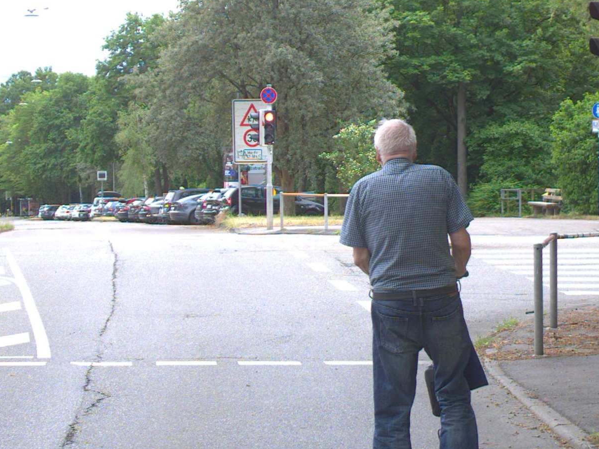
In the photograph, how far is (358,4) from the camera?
5290 cm

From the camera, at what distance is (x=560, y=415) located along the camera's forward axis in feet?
37.3

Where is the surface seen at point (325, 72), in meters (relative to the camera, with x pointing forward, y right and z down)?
(50.71, 0.78, -4.47)

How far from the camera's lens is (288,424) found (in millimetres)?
11056

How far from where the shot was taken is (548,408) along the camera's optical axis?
11537 mm

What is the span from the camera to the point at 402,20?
202 ft

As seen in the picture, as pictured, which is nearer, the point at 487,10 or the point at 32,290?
the point at 32,290

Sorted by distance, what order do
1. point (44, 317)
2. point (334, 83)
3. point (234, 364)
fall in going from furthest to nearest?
point (334, 83) > point (44, 317) > point (234, 364)

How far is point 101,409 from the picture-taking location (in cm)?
1182

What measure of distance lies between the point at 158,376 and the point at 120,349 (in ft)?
6.01

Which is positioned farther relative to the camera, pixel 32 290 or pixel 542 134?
pixel 542 134

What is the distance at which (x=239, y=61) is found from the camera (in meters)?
53.4

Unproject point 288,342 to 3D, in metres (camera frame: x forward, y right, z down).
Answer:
(16.19, -0.11, 1.11)

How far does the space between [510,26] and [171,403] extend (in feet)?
166

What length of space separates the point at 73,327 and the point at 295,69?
34194 millimetres

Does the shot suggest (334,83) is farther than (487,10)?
No

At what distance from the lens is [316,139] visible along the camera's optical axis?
53.0 m

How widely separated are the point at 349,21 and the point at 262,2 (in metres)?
3.46

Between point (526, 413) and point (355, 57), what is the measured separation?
135 ft

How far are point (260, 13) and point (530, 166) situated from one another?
1312 cm

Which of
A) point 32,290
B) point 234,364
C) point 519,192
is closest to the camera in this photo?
point 234,364

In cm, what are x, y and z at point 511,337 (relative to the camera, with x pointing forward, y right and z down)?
(1680, 209, 110)

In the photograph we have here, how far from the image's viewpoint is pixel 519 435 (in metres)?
10.6
